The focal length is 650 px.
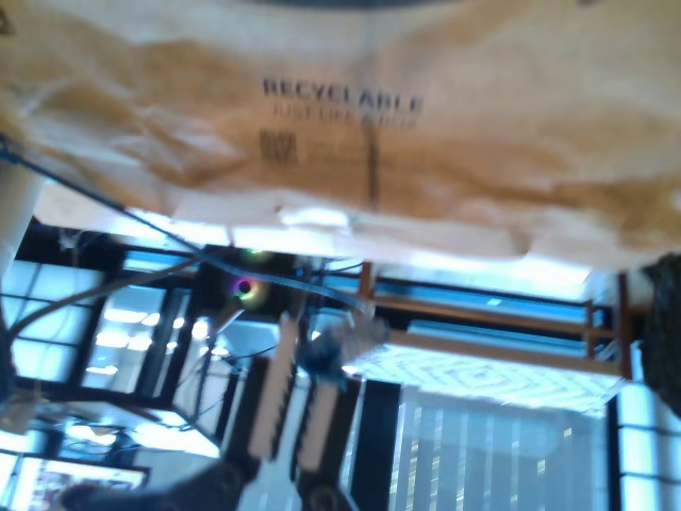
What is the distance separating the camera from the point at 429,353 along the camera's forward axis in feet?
6.594

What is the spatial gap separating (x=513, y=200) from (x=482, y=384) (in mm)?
1801

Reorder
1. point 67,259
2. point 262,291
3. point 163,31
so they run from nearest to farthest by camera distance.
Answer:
point 163,31 → point 262,291 → point 67,259

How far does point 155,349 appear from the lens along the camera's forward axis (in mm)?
2411

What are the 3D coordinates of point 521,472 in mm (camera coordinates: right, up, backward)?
(800, -924, -2841)

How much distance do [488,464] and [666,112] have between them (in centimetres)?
265.6

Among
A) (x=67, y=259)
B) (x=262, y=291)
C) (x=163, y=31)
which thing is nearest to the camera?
(x=163, y=31)

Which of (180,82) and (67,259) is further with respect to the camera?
(67,259)

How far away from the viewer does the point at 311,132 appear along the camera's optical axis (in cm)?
48.6

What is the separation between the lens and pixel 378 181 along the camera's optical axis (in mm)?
529

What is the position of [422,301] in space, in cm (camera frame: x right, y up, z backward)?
(29.1, -14.4, -221.3)

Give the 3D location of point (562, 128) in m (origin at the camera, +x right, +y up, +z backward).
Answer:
(0.153, 0.090, -0.446)

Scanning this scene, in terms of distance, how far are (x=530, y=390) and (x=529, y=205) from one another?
181.3 centimetres

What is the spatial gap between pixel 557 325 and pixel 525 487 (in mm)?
987

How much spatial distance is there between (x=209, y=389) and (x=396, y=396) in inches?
41.42

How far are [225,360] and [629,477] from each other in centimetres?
163.8

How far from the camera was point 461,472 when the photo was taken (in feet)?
9.288

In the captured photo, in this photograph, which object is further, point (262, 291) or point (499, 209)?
point (262, 291)

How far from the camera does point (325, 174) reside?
53.0cm

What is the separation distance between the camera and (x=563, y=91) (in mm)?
416

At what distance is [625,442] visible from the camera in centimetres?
257.0

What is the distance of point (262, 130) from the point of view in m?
0.491
